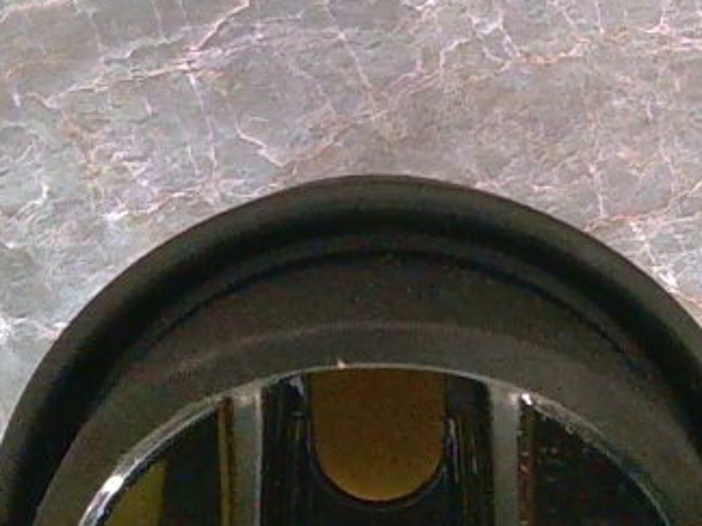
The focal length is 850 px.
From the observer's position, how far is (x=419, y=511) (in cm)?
8.8

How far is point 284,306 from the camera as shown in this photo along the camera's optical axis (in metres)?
0.080

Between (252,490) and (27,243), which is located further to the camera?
(27,243)

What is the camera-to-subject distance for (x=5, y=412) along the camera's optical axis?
0.210 m

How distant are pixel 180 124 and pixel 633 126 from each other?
0.344 ft

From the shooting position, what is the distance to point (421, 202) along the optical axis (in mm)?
90

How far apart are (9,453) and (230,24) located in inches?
5.03

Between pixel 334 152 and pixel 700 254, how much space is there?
8.8 cm

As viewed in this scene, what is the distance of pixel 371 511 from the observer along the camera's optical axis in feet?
0.291

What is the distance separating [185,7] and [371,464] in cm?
14.1

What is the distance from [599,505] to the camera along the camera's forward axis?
0.078 meters

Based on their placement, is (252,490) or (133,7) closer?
(252,490)

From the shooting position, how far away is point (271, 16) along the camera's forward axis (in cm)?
19.6

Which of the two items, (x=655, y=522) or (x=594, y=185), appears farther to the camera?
(x=594, y=185)

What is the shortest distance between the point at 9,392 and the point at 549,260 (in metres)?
0.162

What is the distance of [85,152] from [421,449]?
14.1cm

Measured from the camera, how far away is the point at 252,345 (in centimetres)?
7.5

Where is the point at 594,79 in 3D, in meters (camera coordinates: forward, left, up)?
(0.191, -0.056, 0.042)

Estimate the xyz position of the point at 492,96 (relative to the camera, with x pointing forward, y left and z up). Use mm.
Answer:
(193, -33, 38)

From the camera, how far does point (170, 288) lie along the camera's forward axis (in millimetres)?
92

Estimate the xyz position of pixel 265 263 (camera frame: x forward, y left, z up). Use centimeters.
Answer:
(8.9, 0.9, 0.0)
